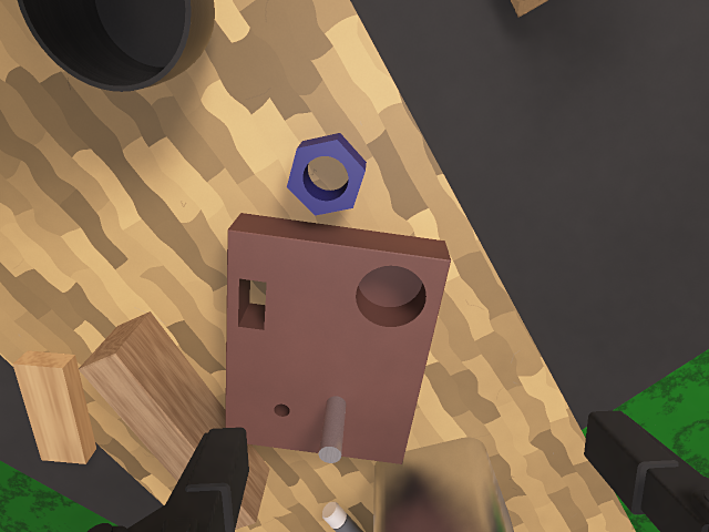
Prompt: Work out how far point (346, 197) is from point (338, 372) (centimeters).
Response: 9.5 centimetres.

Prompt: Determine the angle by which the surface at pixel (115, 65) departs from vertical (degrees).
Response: 8 deg.

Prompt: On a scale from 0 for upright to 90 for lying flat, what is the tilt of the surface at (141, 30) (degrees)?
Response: 90 deg.

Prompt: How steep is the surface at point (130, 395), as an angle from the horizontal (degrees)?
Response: 0 deg.

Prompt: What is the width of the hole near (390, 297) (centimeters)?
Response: 3.4 centimetres.

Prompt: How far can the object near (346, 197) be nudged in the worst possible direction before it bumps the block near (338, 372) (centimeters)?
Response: 1.0 centimetres.

